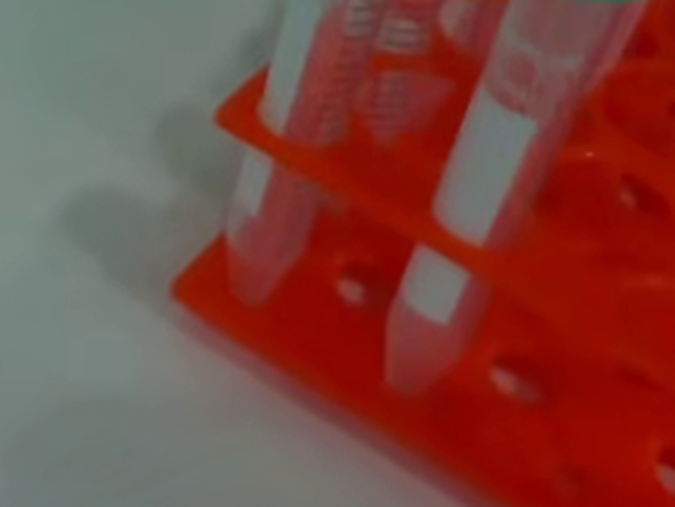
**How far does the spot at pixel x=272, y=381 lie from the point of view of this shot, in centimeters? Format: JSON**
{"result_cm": 30.3}

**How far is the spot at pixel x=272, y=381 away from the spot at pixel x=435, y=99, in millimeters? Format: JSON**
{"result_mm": 67}

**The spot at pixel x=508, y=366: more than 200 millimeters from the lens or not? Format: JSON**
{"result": true}

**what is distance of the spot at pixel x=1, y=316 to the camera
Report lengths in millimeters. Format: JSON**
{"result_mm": 297}

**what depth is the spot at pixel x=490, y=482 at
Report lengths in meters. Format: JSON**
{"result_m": 0.290}

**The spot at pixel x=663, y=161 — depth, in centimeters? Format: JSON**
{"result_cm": 30.2}

